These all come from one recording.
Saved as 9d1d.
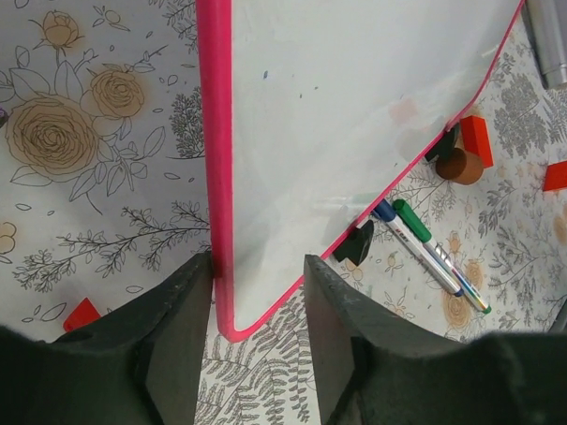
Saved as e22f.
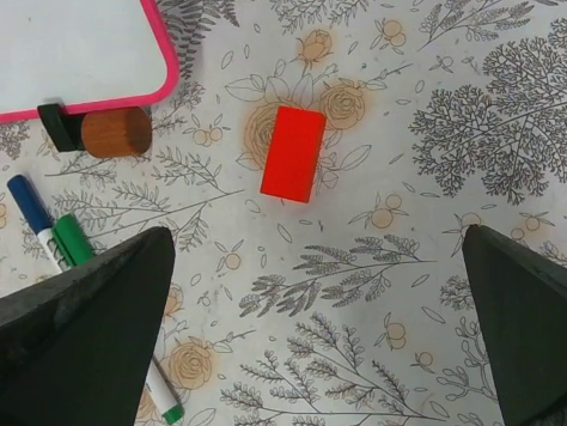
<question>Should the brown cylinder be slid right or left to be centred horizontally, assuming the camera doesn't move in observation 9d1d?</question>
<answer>left</answer>
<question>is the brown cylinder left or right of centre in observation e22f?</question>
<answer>left</answer>
